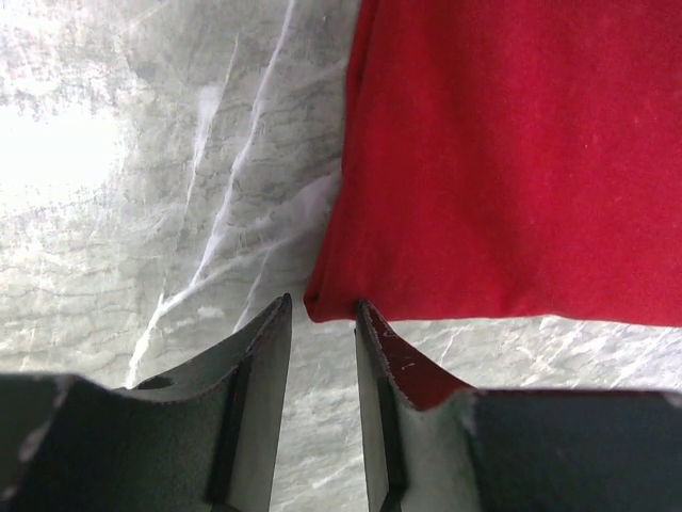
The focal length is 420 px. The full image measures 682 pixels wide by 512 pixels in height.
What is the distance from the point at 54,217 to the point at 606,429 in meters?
0.137

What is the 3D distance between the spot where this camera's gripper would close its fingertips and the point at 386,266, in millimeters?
28

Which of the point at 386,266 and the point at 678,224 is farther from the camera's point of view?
the point at 678,224

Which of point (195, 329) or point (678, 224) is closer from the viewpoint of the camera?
point (195, 329)

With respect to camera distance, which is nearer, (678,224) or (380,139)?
(380,139)

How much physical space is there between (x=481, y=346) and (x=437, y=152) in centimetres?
11.5

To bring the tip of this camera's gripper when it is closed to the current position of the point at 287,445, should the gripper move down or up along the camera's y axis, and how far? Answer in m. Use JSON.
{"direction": "down", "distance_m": 0.074}

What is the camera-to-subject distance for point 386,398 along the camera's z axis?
6.4cm

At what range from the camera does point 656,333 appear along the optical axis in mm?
258

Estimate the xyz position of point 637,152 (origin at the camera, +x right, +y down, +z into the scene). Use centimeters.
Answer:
(11.0, -3.9, 15.2)

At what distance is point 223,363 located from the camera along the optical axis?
8.7 centimetres

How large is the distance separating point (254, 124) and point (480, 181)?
0.077 meters

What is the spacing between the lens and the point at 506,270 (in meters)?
0.166

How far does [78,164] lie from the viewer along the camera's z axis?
0.114 m

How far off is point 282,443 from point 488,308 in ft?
0.384

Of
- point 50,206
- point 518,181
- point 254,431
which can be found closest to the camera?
point 254,431

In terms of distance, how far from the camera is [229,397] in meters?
0.070

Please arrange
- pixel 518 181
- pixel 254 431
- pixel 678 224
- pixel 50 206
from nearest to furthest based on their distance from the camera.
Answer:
pixel 254 431, pixel 50 206, pixel 518 181, pixel 678 224

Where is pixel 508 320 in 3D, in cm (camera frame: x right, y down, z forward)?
(8.4, 3.1, 20.7)

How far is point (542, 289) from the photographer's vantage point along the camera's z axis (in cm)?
17.2

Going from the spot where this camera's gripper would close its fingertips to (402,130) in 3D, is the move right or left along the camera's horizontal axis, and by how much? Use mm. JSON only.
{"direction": "right", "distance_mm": 26}

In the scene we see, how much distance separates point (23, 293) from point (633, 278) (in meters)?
0.237

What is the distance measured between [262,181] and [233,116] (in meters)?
0.022

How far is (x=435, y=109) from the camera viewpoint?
0.422 feet

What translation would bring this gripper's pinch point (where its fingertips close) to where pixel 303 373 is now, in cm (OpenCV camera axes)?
(-1.0, 3.3, 3.3)

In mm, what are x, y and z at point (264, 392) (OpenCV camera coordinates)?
(-17, 30, 95)

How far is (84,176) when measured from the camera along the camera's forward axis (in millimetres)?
116
